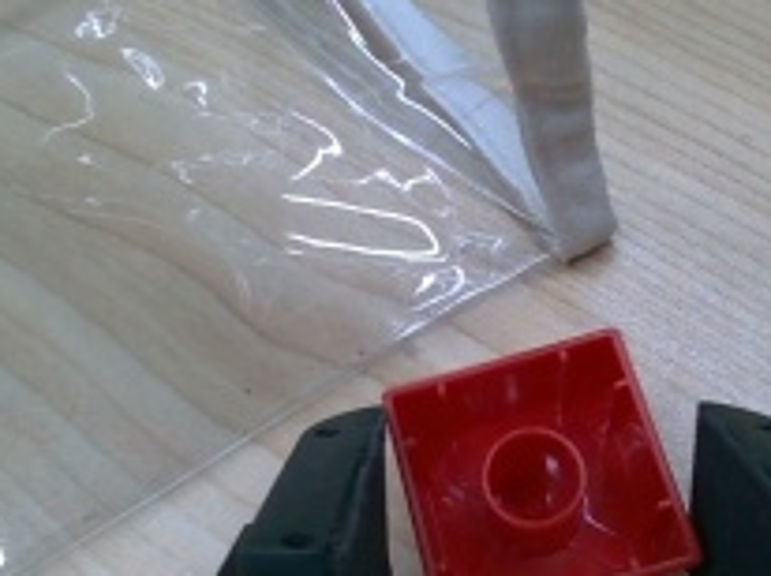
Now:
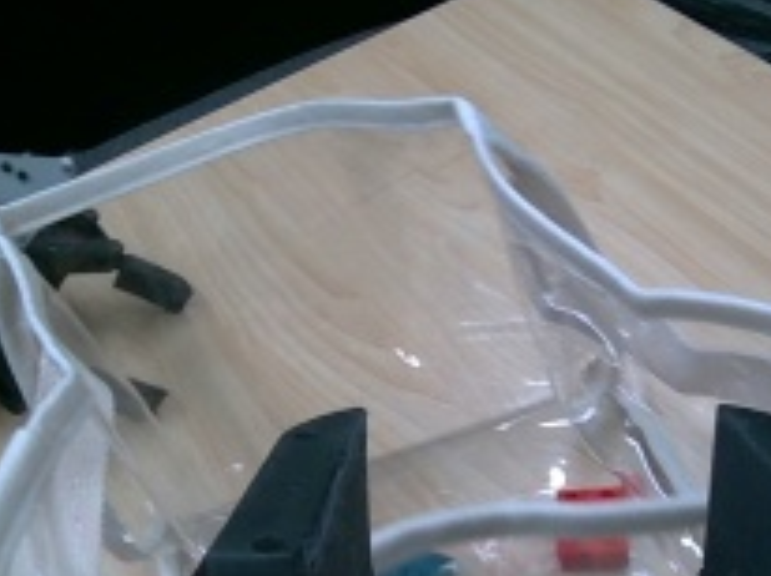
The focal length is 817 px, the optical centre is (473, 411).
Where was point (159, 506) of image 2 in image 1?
out of view
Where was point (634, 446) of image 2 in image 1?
out of view
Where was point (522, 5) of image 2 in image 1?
out of view
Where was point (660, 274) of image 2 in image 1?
out of view
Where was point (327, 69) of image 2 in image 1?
out of view
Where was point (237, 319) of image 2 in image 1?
out of view
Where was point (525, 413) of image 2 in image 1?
out of view
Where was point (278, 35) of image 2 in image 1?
out of view
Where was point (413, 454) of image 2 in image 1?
out of view
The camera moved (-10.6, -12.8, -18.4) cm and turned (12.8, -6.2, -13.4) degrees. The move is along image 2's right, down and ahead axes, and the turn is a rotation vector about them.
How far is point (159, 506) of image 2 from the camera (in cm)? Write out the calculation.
Match in image 1: out of view, so can't triangulate
Estimated depth ≈ 40.1 cm
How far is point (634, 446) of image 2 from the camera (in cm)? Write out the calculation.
Match in image 1: out of view, so can't triangulate
Estimated depth ≈ 40.2 cm
